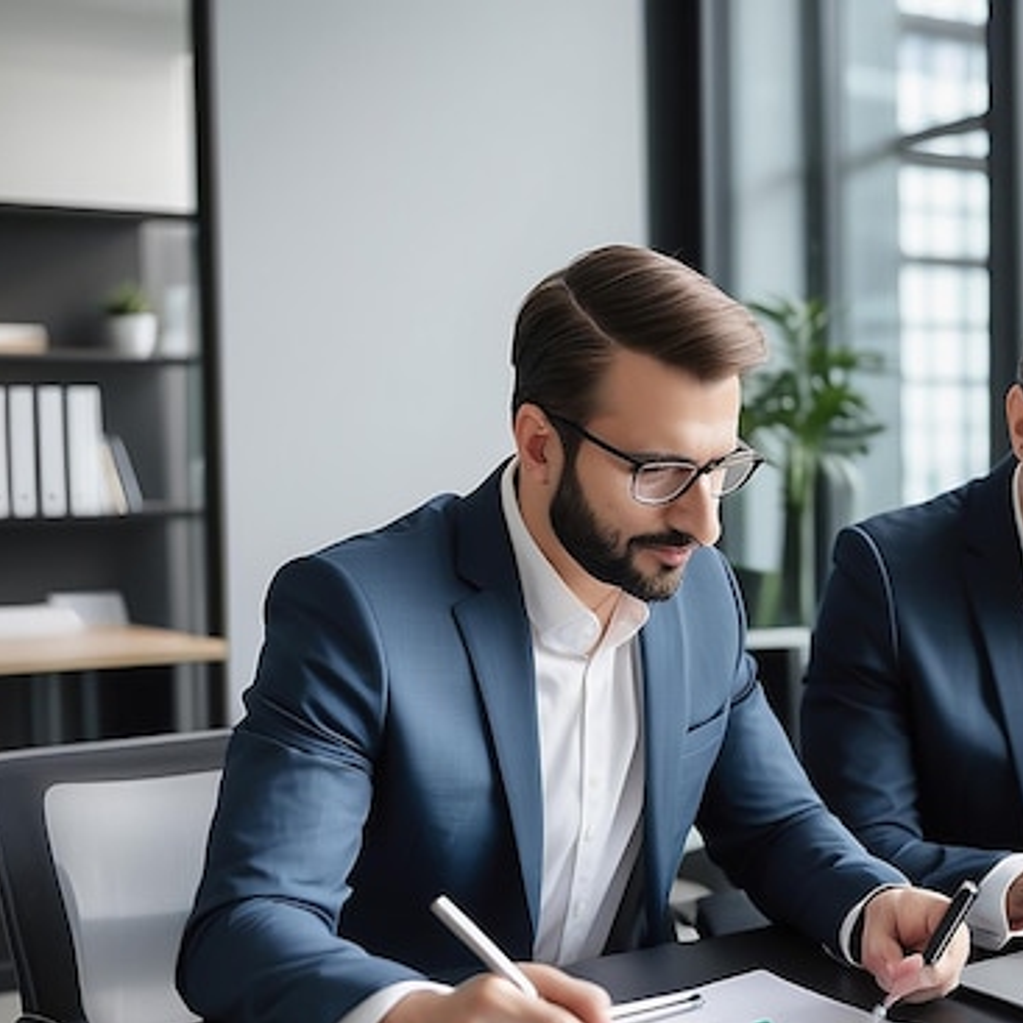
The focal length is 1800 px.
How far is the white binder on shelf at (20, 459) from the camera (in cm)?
429.7
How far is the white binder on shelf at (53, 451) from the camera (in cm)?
432.8
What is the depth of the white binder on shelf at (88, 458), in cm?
436.3
